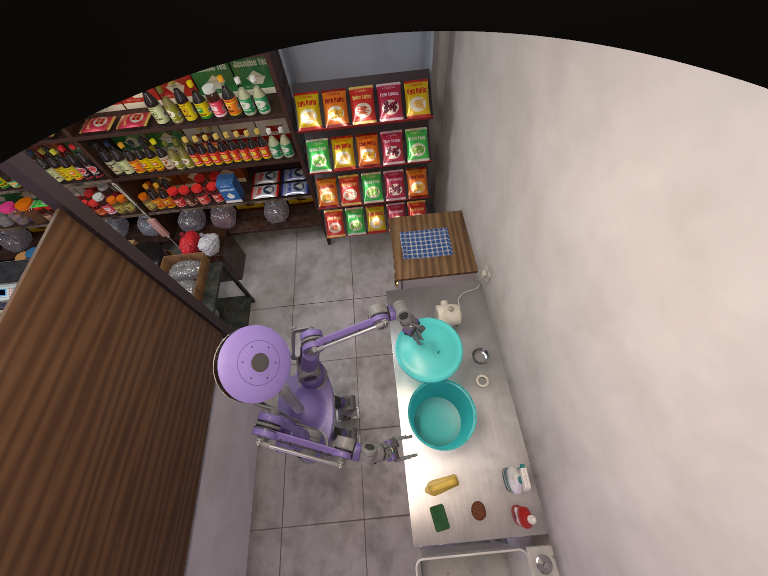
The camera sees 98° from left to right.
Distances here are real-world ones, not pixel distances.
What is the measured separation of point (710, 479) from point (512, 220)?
3.575 ft

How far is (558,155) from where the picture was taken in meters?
1.08

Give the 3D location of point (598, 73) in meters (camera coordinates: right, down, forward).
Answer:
(0.548, -0.548, 0.855)

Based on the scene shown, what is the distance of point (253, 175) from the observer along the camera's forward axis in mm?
2963

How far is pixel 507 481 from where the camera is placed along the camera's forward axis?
1.50 meters

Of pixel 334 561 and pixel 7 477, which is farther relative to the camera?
pixel 334 561

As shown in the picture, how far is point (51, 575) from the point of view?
37.34 inches

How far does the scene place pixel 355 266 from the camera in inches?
128.03

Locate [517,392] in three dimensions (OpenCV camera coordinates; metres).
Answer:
(0.669, 0.524, 1.678)

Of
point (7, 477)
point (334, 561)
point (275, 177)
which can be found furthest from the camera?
point (275, 177)

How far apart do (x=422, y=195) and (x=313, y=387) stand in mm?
1667

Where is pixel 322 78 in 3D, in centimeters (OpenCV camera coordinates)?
(-43.1, -146.9, 234.6)

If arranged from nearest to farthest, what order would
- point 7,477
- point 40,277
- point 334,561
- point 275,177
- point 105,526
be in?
point 7,477, point 40,277, point 105,526, point 334,561, point 275,177

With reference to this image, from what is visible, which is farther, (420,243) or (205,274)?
(205,274)

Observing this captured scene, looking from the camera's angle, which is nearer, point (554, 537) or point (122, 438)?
point (122, 438)

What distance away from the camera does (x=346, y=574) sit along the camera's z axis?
2111 millimetres

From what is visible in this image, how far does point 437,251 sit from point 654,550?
1.69 meters

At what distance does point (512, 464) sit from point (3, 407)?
184.9 cm

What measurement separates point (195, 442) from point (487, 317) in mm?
1695

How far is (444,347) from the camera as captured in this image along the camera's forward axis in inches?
62.14

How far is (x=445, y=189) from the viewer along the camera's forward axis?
113.85 inches

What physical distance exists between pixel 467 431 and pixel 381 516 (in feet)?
3.96

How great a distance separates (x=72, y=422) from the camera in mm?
1056
